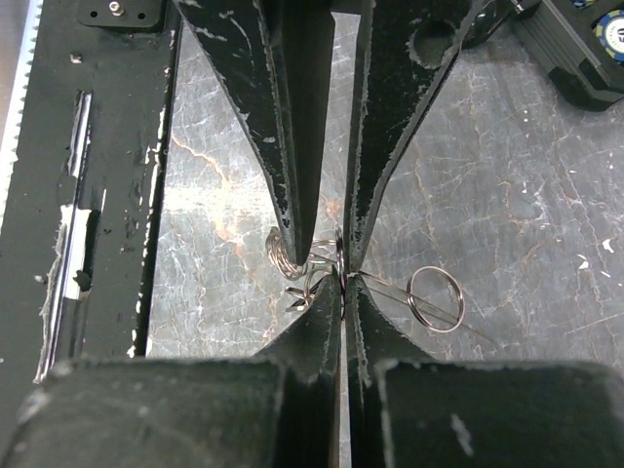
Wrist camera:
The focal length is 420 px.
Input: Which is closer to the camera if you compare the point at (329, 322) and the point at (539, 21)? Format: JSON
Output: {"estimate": "point at (329, 322)"}
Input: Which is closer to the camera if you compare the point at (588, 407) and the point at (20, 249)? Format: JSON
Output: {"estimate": "point at (588, 407)"}
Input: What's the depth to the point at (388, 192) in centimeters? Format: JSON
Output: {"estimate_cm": 32.8}
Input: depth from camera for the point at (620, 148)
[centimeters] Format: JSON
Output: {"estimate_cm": 31.8}
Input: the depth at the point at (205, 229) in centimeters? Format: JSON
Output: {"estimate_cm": 33.5}
